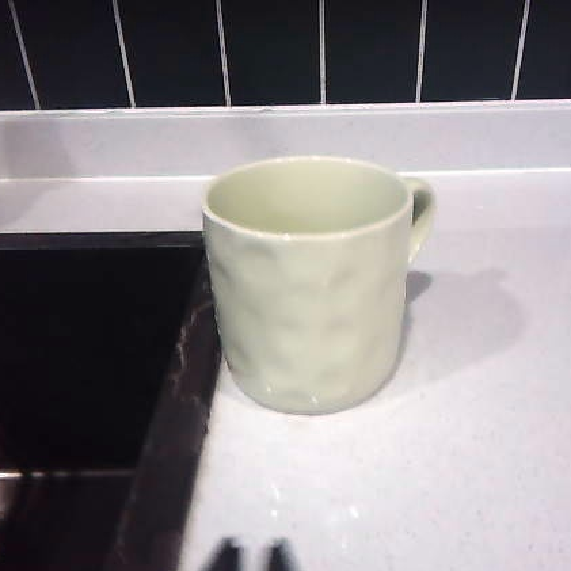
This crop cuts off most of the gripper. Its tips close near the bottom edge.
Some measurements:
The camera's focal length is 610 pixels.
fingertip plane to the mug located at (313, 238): 0.15 m
